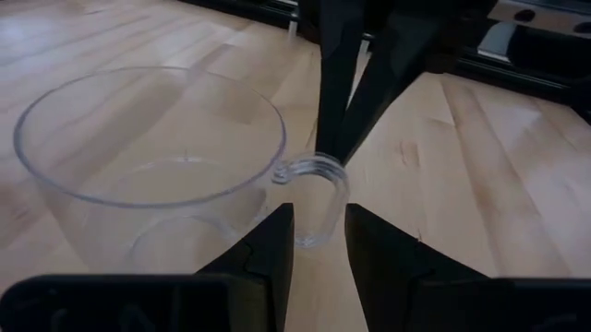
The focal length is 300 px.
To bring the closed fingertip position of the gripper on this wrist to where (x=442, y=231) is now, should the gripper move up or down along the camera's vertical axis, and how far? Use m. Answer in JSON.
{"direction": "down", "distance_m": 0.021}

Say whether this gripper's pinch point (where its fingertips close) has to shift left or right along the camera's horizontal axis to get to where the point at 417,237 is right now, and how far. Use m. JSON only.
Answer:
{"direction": "right", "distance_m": 0.064}

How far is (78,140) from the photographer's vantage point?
0.624ft

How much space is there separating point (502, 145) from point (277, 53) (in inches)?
10.76

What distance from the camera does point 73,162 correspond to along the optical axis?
0.17 m

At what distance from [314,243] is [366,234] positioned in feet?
0.26

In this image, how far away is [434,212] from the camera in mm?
204

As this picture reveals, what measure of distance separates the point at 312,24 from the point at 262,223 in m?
0.10

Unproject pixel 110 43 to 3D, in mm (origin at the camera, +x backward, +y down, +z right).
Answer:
(-307, -130, -194)

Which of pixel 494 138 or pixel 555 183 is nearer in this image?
pixel 555 183

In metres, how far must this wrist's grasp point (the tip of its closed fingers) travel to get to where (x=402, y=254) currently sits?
0.04

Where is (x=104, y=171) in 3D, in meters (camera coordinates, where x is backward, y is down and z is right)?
(-0.174, 0.002, -0.113)

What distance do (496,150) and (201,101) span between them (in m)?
0.28

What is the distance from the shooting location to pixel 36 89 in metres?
0.22

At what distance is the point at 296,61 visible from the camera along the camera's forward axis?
0.37m

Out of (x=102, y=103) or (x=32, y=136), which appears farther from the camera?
(x=102, y=103)

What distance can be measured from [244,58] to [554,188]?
1.083 feet

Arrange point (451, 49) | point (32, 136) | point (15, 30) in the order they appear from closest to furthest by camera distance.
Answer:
point (451, 49) → point (32, 136) → point (15, 30)

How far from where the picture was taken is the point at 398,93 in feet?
0.36

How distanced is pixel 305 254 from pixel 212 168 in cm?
8.3

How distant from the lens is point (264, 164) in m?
0.21

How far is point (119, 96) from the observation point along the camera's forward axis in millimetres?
237

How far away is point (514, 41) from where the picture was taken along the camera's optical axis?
135mm

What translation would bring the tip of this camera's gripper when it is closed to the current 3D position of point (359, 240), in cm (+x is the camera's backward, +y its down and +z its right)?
(2.0, 0.2, 0.8)

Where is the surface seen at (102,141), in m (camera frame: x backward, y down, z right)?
(-0.194, -0.018, -0.127)

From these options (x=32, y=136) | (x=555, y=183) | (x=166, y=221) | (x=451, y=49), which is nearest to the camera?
(x=451, y=49)

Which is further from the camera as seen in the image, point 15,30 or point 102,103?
point 15,30
